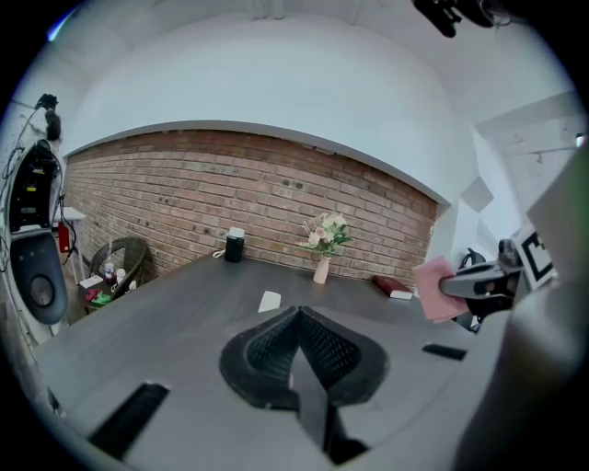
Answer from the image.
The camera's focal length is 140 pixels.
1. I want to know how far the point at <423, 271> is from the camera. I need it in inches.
7.0 inches
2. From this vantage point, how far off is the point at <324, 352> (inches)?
2.8 inches
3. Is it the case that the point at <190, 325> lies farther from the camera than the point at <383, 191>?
Nope
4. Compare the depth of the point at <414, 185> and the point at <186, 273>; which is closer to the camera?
The point at <186, 273>
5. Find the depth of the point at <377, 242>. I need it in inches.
31.2 inches
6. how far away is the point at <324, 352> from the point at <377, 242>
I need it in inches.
34.3 inches
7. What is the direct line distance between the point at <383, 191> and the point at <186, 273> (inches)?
42.1 inches
